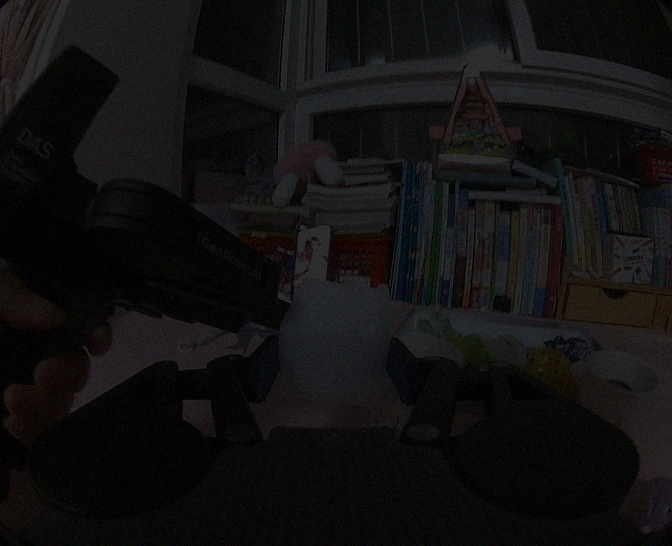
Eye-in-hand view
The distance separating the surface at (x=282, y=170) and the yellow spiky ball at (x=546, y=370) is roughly 24.8 inches.
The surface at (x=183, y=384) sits 3.2 inches from the camera.
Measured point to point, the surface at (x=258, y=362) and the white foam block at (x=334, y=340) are 1.5 inches apart.
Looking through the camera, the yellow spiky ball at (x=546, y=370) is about 10.4 inches away.
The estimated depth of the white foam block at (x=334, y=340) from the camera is 5.0 inches.
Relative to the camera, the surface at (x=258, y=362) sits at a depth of 4.0 inches.
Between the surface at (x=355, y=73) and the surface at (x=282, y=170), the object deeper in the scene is the surface at (x=355, y=73).
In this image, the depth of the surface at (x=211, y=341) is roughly 16.6 inches.
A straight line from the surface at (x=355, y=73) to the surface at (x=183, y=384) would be 36.6 inches long.
